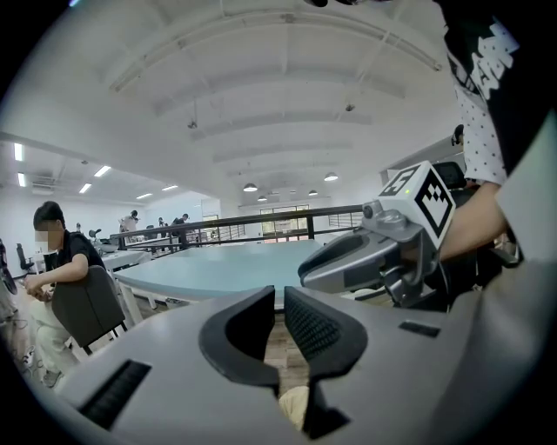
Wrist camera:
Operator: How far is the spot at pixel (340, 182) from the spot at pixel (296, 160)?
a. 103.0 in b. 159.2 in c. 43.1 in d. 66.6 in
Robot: a
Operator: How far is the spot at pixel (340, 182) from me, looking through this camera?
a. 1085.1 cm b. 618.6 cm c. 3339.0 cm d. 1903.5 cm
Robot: b
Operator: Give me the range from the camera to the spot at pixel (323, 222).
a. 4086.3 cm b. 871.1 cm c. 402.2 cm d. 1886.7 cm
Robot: b
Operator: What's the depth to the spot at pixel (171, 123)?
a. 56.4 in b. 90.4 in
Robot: b
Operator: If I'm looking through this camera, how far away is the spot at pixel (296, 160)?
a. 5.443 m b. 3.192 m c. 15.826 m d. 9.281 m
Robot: a
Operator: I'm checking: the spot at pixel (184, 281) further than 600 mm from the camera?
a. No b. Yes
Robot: a
